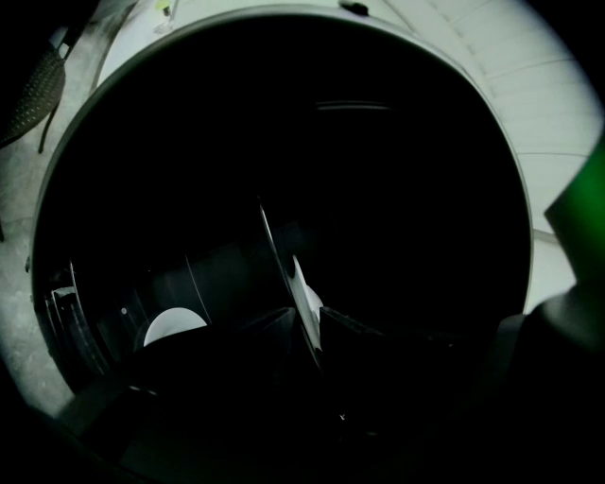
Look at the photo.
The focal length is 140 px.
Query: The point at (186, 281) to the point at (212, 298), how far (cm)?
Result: 6.8 centimetres
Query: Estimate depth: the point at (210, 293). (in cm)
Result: 25.5 centimetres
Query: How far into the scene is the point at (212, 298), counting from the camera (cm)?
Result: 25.5 centimetres
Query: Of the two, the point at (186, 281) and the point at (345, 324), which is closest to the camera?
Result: the point at (345, 324)
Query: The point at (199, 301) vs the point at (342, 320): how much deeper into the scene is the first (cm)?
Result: 17.5 centimetres
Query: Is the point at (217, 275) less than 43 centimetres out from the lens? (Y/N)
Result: Y
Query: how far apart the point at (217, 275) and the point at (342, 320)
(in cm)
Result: 26.8 centimetres
